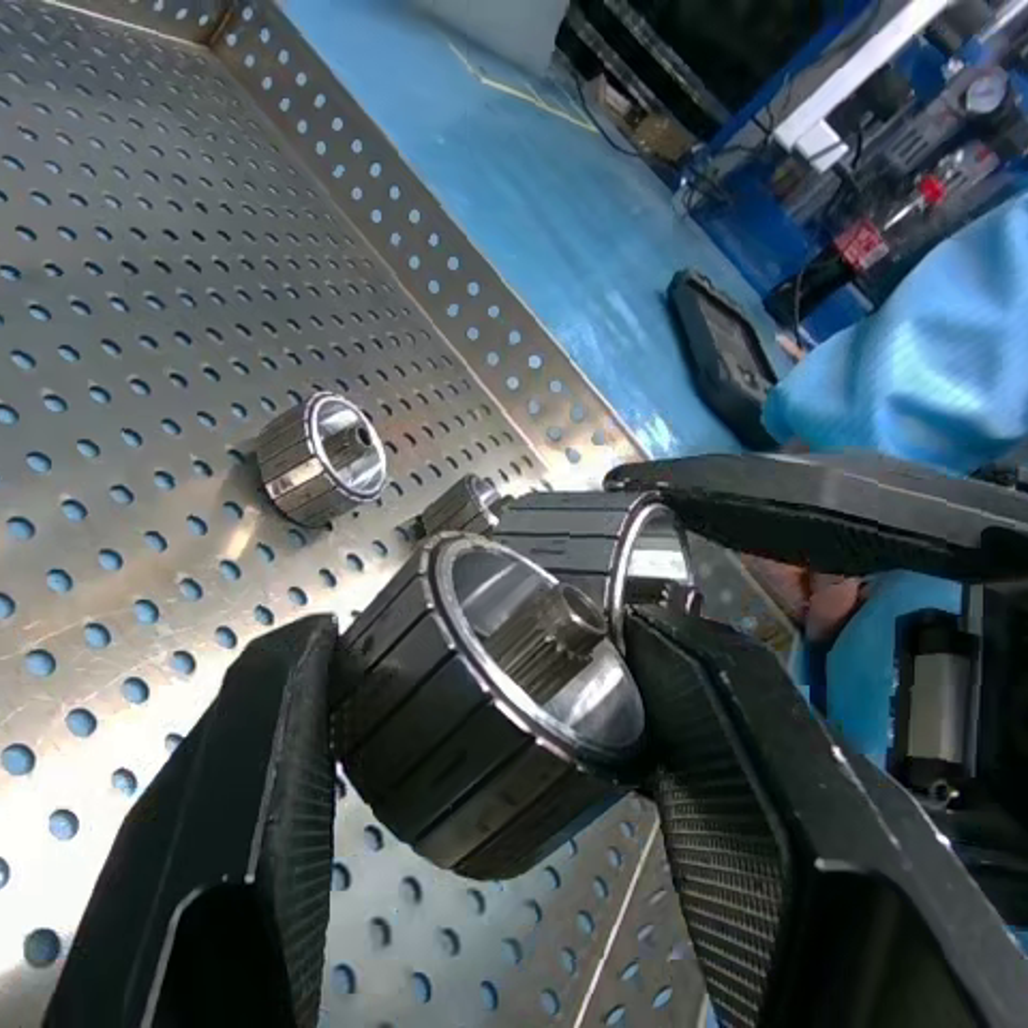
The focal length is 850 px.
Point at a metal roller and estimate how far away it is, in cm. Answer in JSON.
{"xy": [487, 712], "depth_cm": 7.9}
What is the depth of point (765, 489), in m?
0.126
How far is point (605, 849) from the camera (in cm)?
26.2
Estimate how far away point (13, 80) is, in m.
0.289
